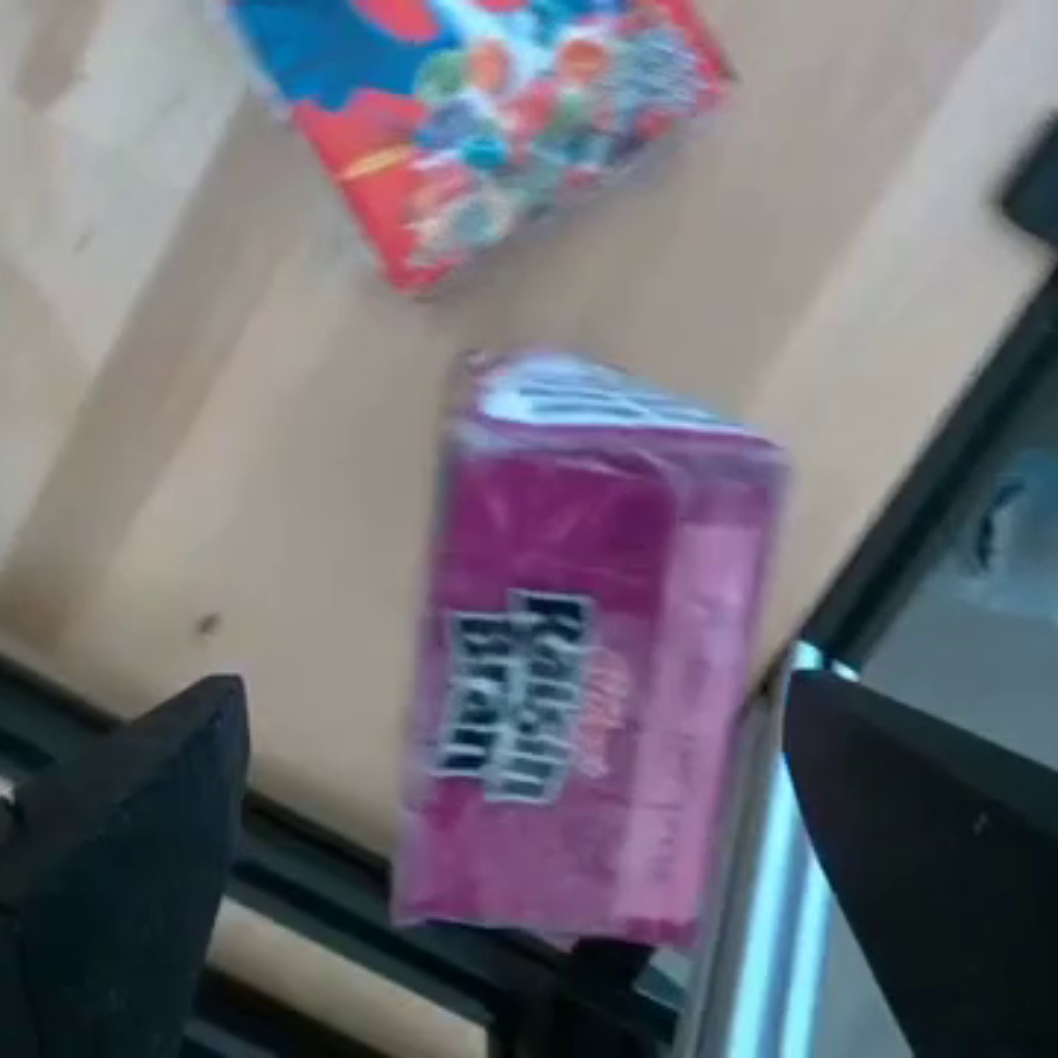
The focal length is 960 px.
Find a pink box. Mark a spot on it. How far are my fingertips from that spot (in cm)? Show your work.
Where the fingertips would meet: at (510, 706), depth ≈ 11.0 cm
Pink box: at (586, 677), depth ≈ 11.9 cm
Forward = object depth - fingertip depth = 11.9 - 11.0 = 0.9 cm
Right of the fingertips ≈ 1.0 cm
Down from the fingertips ≈ -0.2 cm
Total distance = √(forward² + right² + down²) = √(0.9² + 1.0² + (-0.2)²) = 1.4 cm
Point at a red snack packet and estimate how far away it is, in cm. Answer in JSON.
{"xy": [477, 107], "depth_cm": 17.8}
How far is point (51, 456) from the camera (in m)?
0.241
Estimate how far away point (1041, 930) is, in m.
0.068
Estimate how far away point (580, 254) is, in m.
0.224
